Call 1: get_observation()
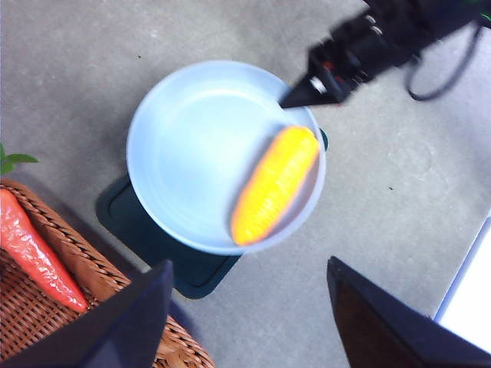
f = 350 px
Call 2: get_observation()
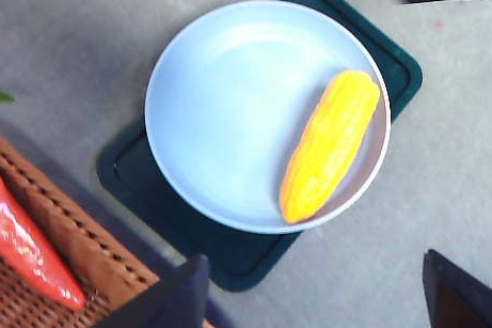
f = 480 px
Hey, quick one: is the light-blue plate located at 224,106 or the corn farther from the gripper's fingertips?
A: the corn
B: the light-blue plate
B
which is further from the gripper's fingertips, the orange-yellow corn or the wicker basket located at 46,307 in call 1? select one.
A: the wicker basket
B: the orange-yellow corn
A
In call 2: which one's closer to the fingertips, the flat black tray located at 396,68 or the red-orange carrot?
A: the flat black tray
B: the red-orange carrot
B
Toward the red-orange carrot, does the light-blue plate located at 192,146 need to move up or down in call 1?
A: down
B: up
A
